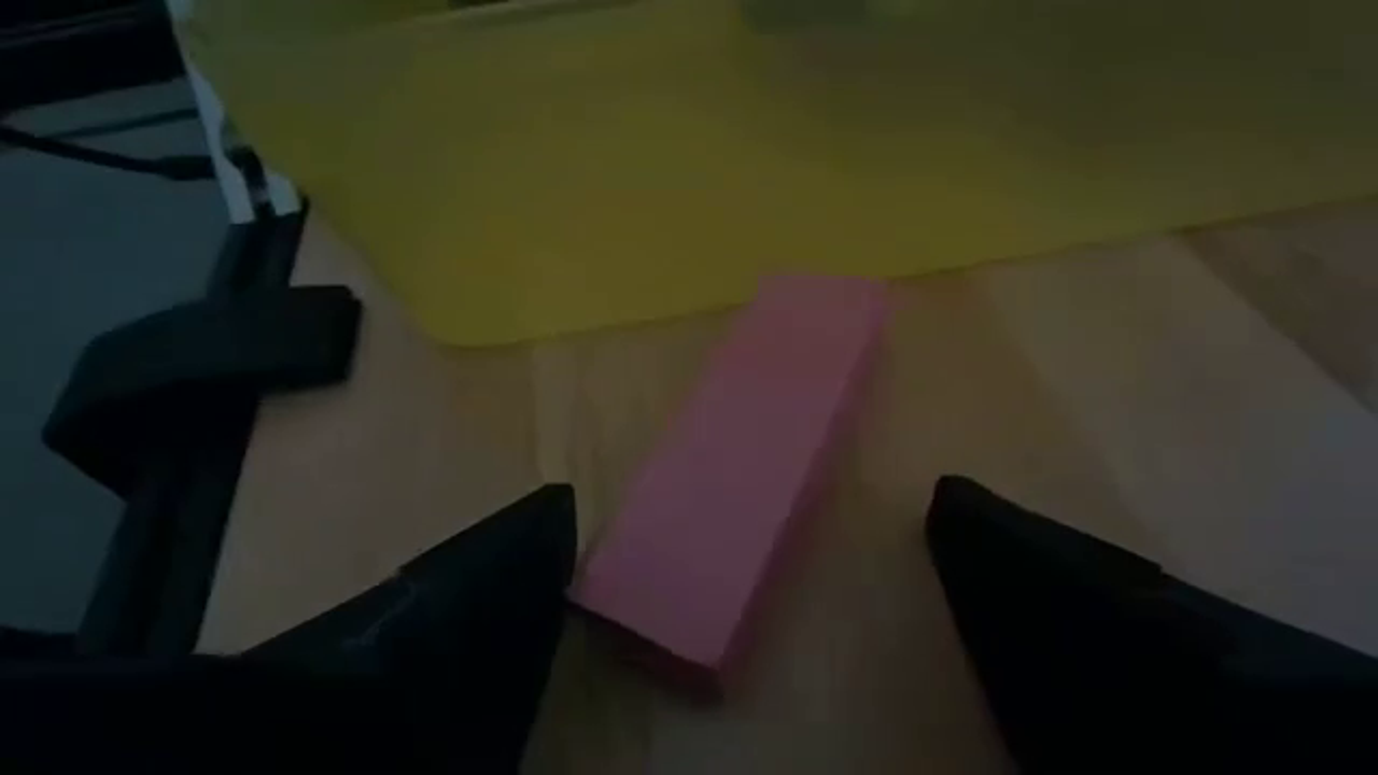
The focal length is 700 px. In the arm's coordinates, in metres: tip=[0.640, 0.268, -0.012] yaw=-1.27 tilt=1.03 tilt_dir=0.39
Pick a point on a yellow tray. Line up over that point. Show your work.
Yellow tray: at (644, 175)
Spot straight below the gripper: (762, 509)
Error right in the picture: about -0.014 m
Error up in the picture: about 0.043 m
Picture right, in the arm's axes = (cos(yaw), sin(yaw)) = (cos(-1.27), sin(-1.27)) = (0.296, -0.955)
Picture up, in the arm's axes = (-sin(yaw), cos(yaw)) = (0.955, 0.296)
Move = error right * picture right + error up * picture up = -0.014 * (0.296, -0.955) + 0.043 * (0.955, 0.296) = (0.037, 0.026) m
Goal = tip + move = (0.640, 0.268) + (0.037, 0.026) = (0.677, 0.294) m
Distance to move = sqrt(0.037^2 + 0.026^2) = 0.045 m
Already lined up (within 0.02 m)? 0.045 >= 0.02, so no
